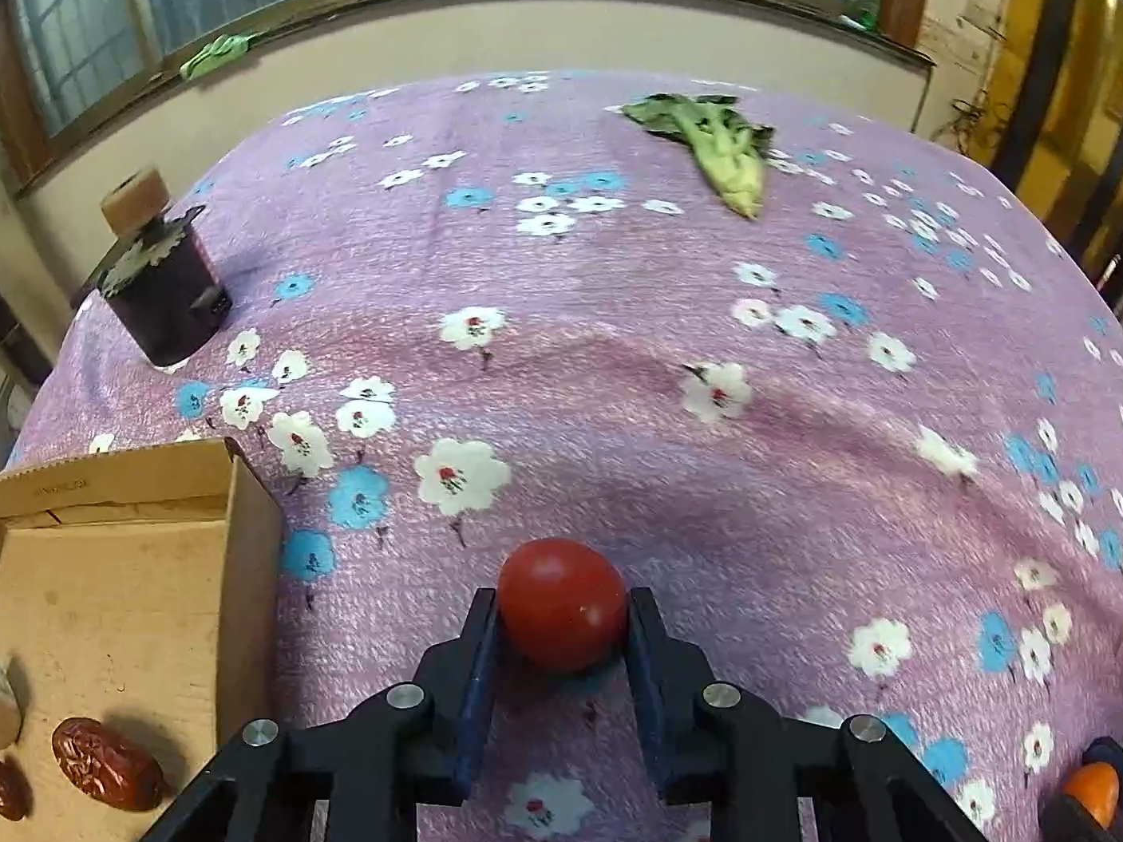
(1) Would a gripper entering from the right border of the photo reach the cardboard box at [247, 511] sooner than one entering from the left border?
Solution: no
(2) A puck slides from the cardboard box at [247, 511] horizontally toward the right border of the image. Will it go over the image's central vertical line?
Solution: yes
